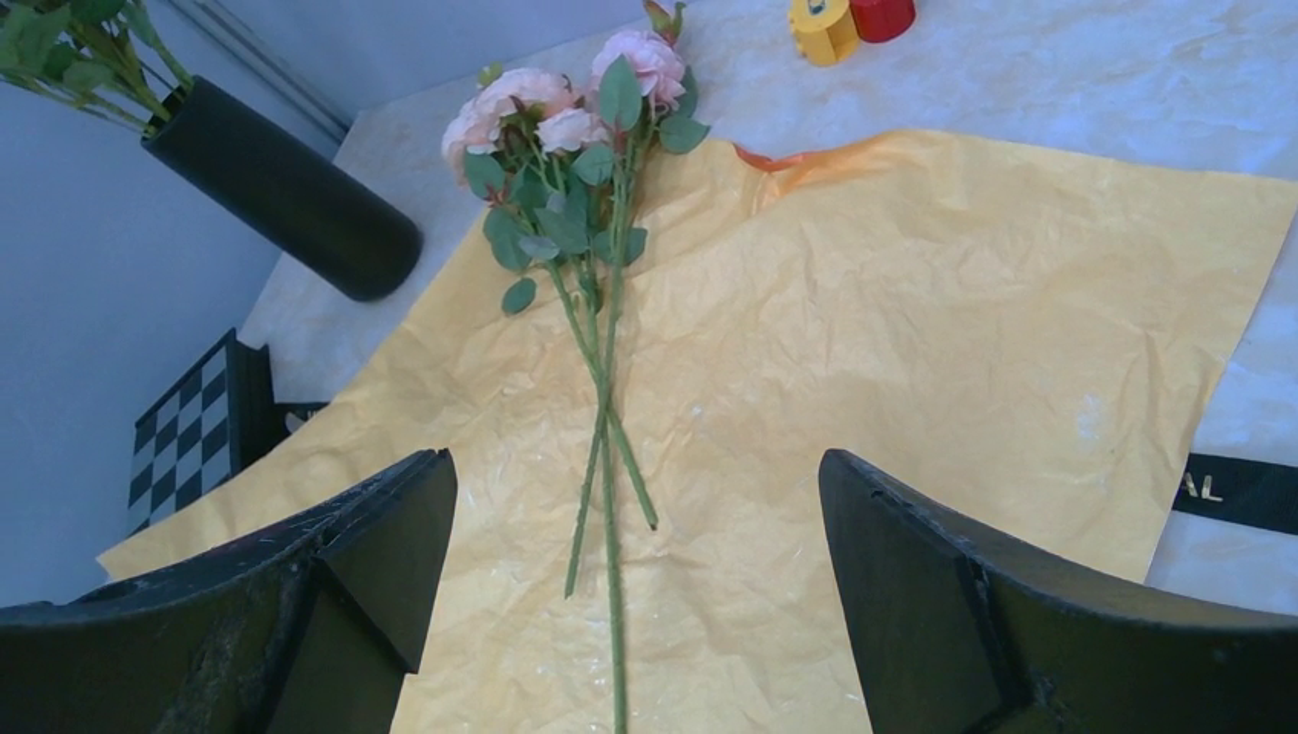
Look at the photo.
The estimated width of the black vase at x=313, y=210 is 3.2 inches.
